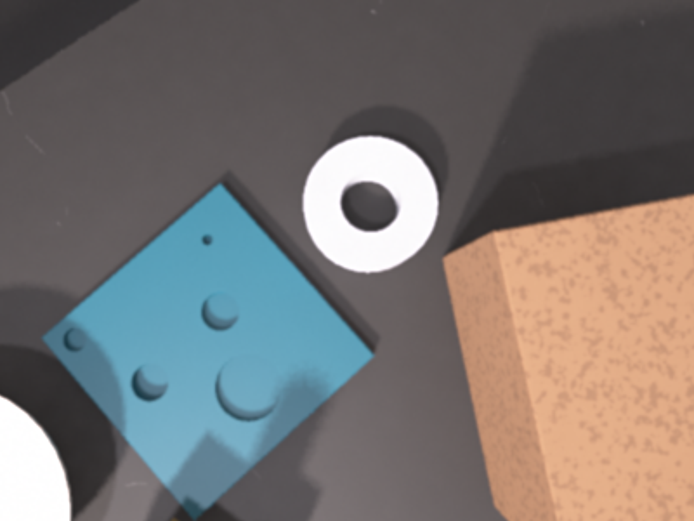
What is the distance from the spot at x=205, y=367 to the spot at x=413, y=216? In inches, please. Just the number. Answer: 5.2
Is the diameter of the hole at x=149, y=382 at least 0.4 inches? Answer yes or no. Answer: Yes
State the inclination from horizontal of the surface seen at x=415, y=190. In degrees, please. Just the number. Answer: 0
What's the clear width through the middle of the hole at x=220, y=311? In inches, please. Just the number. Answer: 0.8
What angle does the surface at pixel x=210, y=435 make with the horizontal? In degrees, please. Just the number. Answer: 0
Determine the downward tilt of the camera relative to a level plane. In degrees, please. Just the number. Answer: 84
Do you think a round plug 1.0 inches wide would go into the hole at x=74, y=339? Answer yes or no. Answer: No
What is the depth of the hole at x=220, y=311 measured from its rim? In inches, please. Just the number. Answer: 0.2
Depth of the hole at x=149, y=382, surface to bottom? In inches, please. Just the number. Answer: 0.3
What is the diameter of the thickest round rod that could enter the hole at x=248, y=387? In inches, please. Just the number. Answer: 1.3
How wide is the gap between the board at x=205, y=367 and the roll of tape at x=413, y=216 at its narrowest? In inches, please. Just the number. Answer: 0.6
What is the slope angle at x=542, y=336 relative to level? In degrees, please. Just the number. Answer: 0
